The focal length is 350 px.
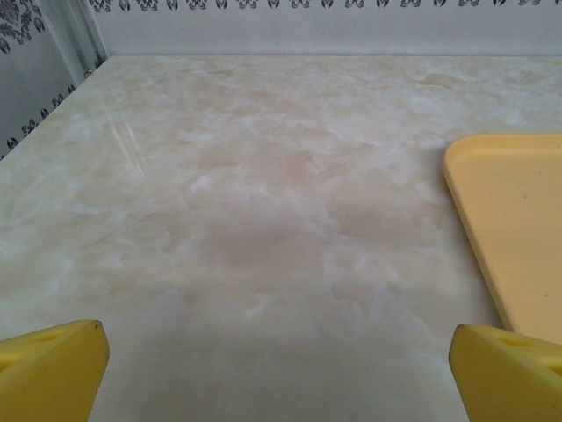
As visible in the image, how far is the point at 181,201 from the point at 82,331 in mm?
155

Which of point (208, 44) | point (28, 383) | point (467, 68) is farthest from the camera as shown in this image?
point (208, 44)

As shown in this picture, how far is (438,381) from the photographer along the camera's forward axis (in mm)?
148

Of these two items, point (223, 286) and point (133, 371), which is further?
point (223, 286)

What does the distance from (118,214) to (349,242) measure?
151 millimetres

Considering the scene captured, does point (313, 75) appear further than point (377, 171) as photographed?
Yes

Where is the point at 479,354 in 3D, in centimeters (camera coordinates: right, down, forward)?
(4.9, 3.4, 8.2)

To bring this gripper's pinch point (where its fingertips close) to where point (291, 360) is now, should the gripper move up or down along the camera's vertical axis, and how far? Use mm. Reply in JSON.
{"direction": "down", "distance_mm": 33}

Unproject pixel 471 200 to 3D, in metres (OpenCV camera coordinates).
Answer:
(0.123, -0.009, 0.215)

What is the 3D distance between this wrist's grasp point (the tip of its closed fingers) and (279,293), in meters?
0.088

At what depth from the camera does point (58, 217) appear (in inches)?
9.04

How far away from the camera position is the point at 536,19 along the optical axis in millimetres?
367

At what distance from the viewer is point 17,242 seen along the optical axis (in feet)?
0.710

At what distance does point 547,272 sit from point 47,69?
50.8cm

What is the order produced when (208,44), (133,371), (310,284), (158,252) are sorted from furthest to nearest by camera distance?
(208,44) > (158,252) > (310,284) > (133,371)

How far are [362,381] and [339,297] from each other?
0.137ft

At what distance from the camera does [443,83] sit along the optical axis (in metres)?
0.325

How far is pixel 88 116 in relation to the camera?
0.318 metres

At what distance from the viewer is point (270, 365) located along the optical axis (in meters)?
0.157

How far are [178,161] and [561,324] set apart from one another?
0.249 m

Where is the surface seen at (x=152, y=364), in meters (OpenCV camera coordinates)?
(-0.057, 0.070, 0.160)

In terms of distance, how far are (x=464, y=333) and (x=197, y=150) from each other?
0.229 m

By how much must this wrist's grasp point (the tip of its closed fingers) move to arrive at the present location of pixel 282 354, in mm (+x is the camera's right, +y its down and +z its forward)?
(3, 31, 66)

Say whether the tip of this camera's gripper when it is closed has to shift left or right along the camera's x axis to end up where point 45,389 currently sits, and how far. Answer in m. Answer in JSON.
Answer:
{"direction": "left", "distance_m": 0.049}

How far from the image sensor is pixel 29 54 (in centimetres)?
37.6

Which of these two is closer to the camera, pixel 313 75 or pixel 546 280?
pixel 546 280

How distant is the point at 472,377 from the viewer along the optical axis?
0.277 feet
